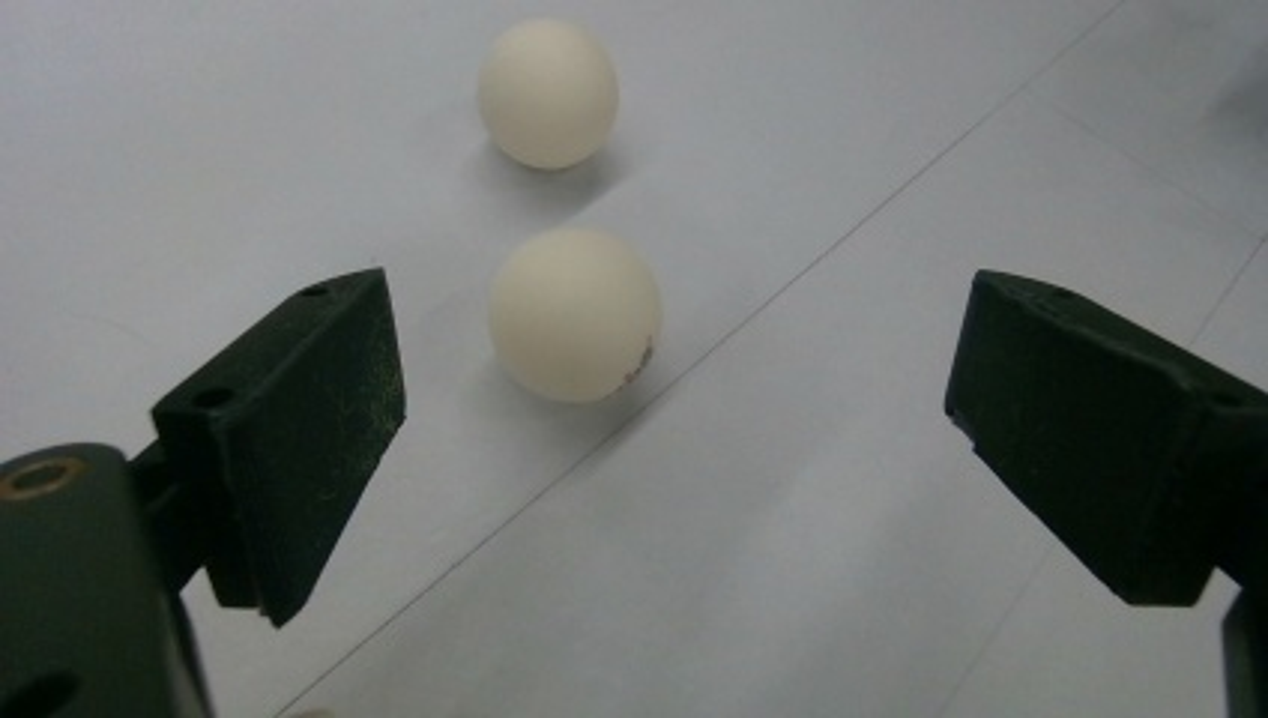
Determine whether the white ball at x=575, y=303 is narrower than 2cm. Write 1 for yes and 0 for no.
Answer:
0
